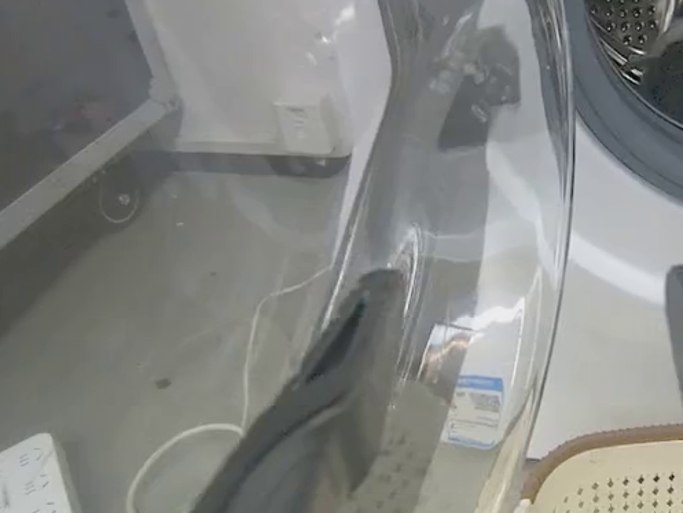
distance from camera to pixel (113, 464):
85.3 centimeters
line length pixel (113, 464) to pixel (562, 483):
54.4 centimeters
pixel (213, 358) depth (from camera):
95.9 centimeters
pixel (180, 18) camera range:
120.4 centimeters
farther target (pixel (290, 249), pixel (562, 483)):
pixel (290, 249)
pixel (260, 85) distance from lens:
121.8 centimeters
